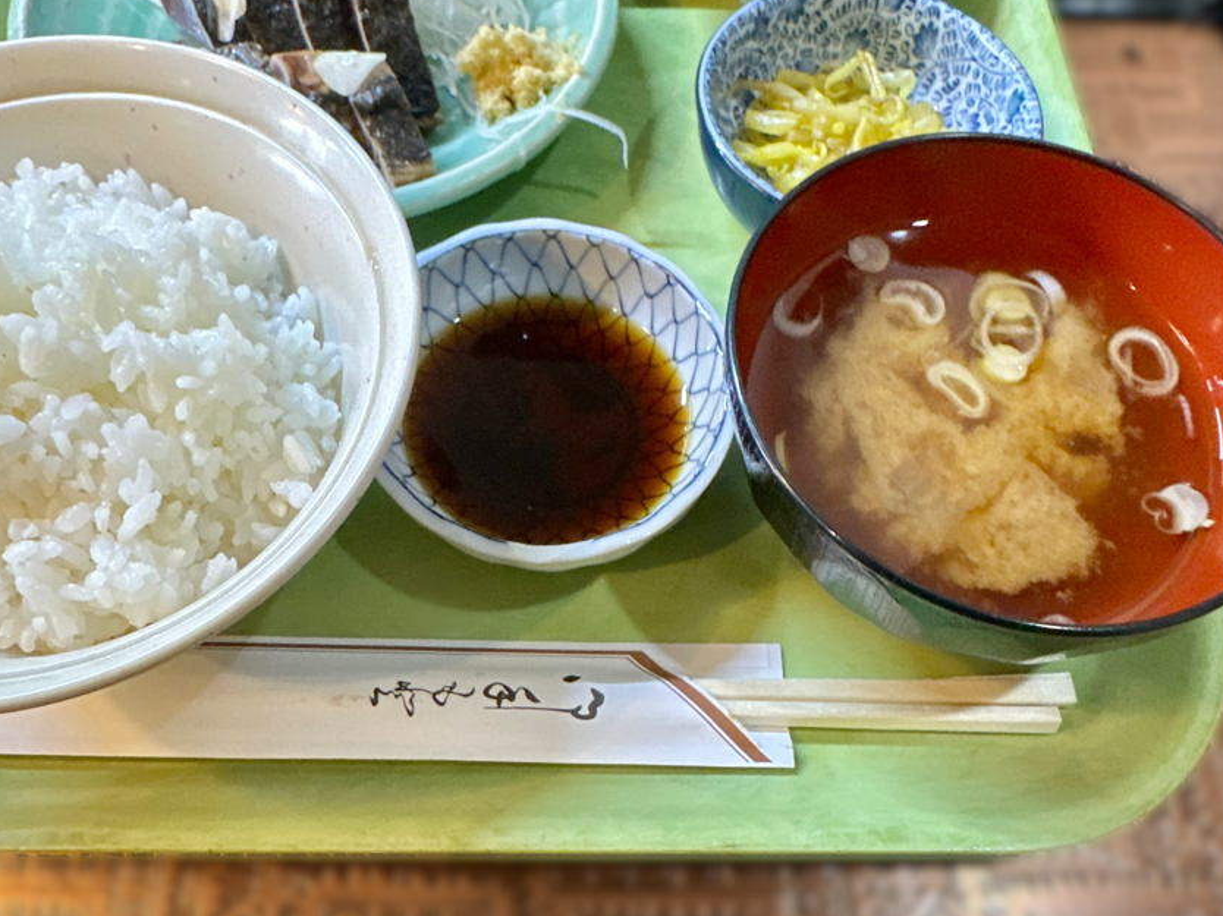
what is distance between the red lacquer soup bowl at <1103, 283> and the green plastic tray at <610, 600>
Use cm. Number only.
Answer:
12.9
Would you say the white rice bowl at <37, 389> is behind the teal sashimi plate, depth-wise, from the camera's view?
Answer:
no
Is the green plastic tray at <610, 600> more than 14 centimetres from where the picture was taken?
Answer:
yes
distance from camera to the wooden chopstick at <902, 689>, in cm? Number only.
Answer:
29.6
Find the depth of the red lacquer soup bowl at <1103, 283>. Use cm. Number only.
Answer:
32.8
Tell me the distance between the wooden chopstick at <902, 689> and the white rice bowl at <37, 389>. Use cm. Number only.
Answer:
17.7
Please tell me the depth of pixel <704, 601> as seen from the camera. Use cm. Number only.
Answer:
30.9
